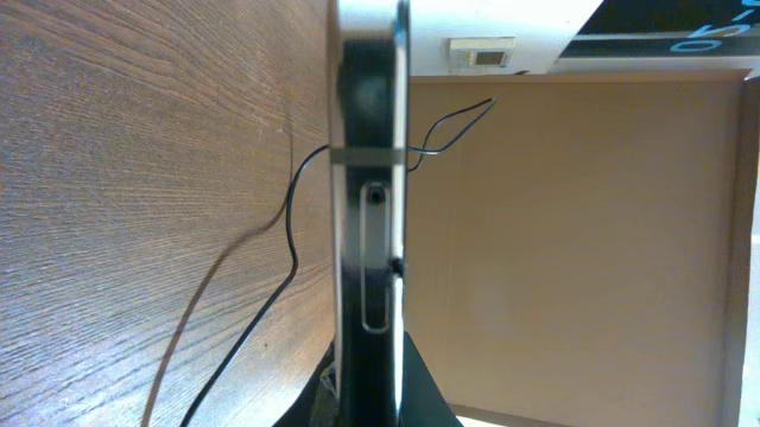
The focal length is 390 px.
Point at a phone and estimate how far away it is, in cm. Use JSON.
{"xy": [368, 24], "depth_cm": 5.3}
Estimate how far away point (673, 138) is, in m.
0.80
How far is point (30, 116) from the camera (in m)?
0.14
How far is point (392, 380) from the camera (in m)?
0.06
